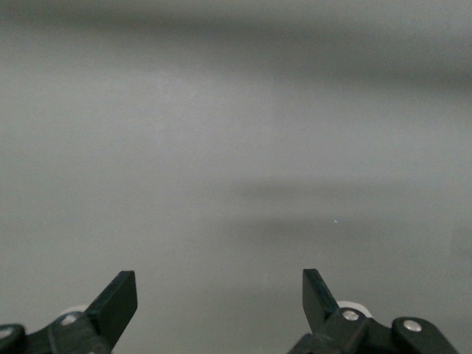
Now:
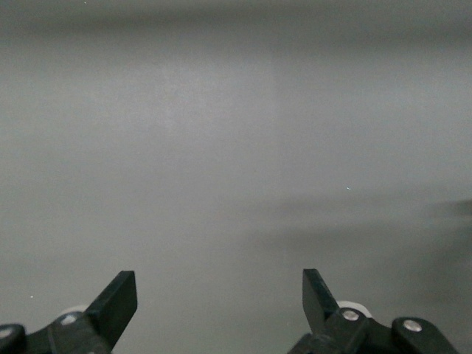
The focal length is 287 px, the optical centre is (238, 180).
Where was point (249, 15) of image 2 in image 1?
[255, 32]
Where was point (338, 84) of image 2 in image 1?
[338, 115]
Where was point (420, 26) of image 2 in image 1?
[425, 67]
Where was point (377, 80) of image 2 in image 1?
[377, 115]
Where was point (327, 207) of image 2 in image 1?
[312, 237]
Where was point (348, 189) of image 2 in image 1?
[336, 221]
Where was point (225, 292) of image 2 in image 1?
[201, 313]
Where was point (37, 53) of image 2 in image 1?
[15, 43]
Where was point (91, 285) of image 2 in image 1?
[59, 297]
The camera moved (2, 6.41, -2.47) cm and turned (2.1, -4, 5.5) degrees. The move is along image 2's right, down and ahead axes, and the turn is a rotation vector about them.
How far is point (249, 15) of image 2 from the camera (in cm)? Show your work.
Match in image 1: (255, 32)
Lens distortion: small
Corrected for the turn = (255, 32) rotated by (-2.1, 4, -5.5) degrees = (261, 43)
Shift in y = 43 - 15 = 28 px
Pixels from centre = 43 - 180 = -137 px
Depth = (focal length * move down - pixels from centre * move ahead) / shift = (287 * 6.41 - (-137) * (-2.47)) / 28 = (1839.67 - 338.39) / 28 = 1501.28 / 28 = 53.6 cm
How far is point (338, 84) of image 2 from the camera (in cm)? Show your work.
Match in image 1: (338, 115)
Lens distortion: small
Corrected for the turn = (338, 115) rotated by (-2.1, 4, -5.5) degrees = (354, 114)
Shift in y = 114 - 84 = 30 px
Pixels from centre = 114 - 180 = -66 px
Depth = (focal length * move down - pixels from centre * move ahead) / shift = (287 * 6.41 - (-66) * (-2.47)) / 30 = (1839.67 - 163.02) / 30 = 1676.65 / 30 = 55.9 cm
